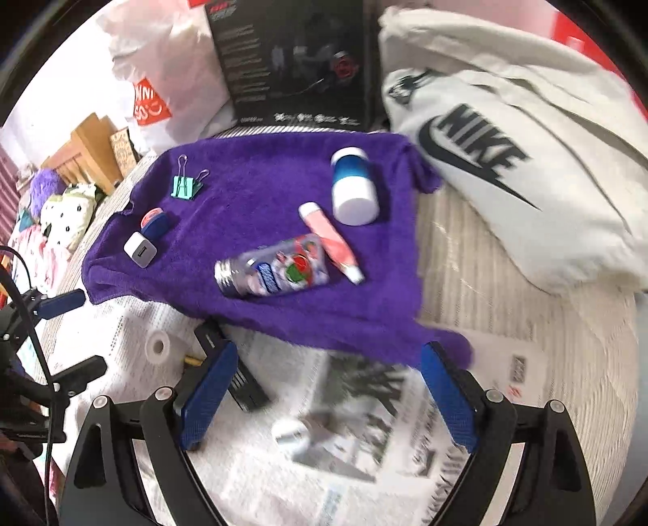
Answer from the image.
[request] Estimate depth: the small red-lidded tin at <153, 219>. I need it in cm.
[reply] 22.3 centimetres.
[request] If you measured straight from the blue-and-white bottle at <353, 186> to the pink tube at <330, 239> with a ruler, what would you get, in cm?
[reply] 4.8 centimetres.
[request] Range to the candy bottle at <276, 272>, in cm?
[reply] 16.9 centimetres.
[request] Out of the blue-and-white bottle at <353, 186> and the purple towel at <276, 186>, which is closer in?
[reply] The blue-and-white bottle.
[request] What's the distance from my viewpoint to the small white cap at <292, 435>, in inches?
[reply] 5.0 inches.
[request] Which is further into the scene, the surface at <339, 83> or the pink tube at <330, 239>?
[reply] The surface at <339, 83>.
